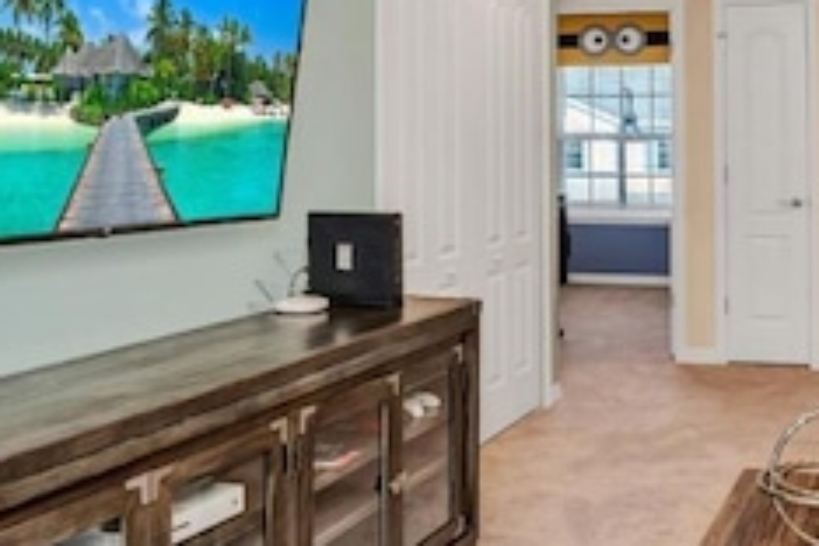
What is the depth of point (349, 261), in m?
3.363
